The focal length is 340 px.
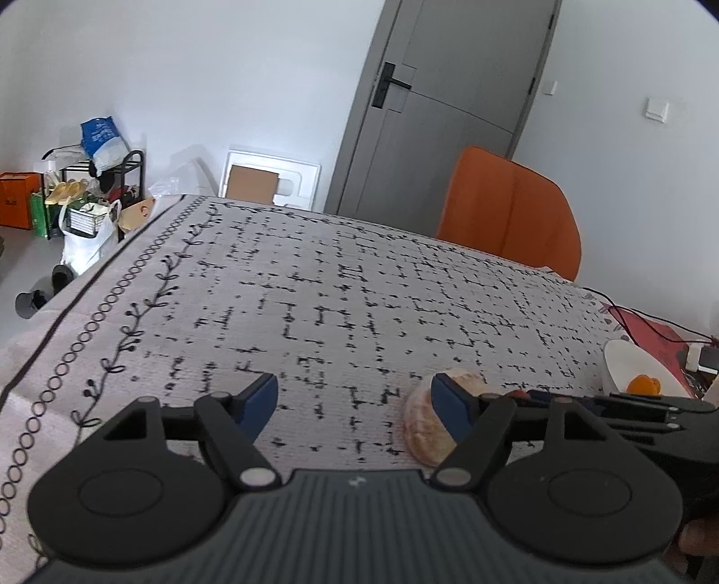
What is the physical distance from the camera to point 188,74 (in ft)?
3.867

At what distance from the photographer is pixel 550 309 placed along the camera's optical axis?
1.299ft

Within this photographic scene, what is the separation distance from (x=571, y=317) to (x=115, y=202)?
1.624m

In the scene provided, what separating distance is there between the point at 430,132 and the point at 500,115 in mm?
410

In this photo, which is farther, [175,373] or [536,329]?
[536,329]

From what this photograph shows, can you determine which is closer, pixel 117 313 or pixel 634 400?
pixel 634 400

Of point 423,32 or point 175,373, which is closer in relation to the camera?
point 175,373

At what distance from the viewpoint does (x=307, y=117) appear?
1.395 m

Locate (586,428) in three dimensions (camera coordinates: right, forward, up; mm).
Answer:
(65, 73, -36)

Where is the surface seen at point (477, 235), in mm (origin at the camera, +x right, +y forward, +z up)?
(271, 708, 146)

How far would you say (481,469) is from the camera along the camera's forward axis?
6.1cm

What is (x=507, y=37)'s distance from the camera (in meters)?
1.172

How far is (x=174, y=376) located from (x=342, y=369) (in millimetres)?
106

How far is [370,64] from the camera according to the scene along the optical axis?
1.258 meters

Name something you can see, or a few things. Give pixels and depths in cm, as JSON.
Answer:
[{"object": "rack", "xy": [140, 159], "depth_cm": 134.0}, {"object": "plate", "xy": [617, 359], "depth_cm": 29.1}, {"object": "orange chair", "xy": [508, 210], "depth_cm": 75.3}]

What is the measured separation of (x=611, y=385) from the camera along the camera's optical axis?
0.231 meters

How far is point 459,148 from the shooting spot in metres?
1.527

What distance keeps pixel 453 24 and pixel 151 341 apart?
1.760 meters
